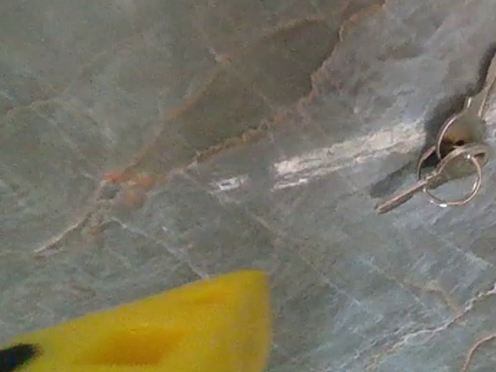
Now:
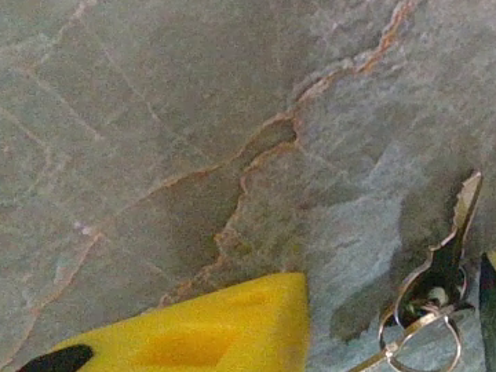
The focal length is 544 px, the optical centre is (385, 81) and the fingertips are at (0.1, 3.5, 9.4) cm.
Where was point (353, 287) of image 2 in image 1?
[404, 129]
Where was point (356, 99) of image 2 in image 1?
out of view
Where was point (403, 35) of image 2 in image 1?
out of view
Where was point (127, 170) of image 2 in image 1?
[259, 11]
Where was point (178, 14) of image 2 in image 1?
out of view
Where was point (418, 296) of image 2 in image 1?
[451, 139]
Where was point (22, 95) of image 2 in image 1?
out of view
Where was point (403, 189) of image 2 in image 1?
[451, 53]
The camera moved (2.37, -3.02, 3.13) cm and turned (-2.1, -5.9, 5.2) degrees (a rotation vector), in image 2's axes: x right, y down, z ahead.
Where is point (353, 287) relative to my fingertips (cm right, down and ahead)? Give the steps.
In image 1: (404, 129)
Lens distortion: small
Without the rotation = (404, 129) rotated by (2.1, 5.9, -5.2) degrees = (464, 105)
Disparity in y = 105 − 287 = -182 px
Pixels from centre = 105 − 81 = 24 px
Depth = (focal length × move down − pixels from centre × move ahead) / disparity = (544 × (-3.02) − 24 × 3.13) / (-182) = (-1642.88 − 75.12) / (-182) = -1718 / (-182) = 9.4 cm
Right of the camera = (x − centre x) × depth / focal length = (353 − 385) × 9.4 / 544 = -0.6 cm
Down from the camera = (y − centre y) × depth / focal length = (287 − 81) × 9.4 / 544 = 3.6 cm
Offset = (right, down, depth) − fingertips = (-0.6, 3.6, 9.4) − (0.1, 3.5, 9.4) = (-0.7, 0.1, 0.0) cm
Between the fingers? yes
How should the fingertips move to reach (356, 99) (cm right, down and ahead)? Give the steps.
In image 1: out of view, so can't triangulate
Depth by eye ≈ 8.2 cm
Right of the camera = (x − centre x) × depth / focal length = (356 − 385) × 8.2 / 544 = -0.4 cm
Down from the camera = (y − centre y) × depth / focal length = (99 − 81) × 8.2 / 544 = 0.3 cm
Offset = (right, down, depth) − fingertips = (-0.4, 0.3, 8.2) − (0.1, 3.5, 9.4) = (-0.5, -3.2, -1.2) cm
Between the fingers? no
